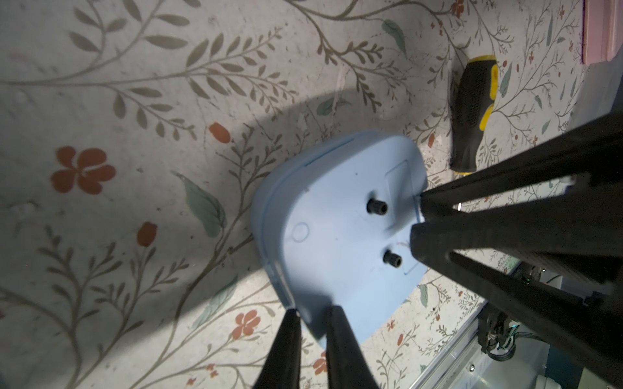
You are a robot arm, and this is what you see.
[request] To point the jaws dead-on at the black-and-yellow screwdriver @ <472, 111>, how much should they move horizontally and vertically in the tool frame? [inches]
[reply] 4.8 in right, 2.6 in up.
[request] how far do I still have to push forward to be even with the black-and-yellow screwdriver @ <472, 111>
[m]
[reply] 0.112 m.
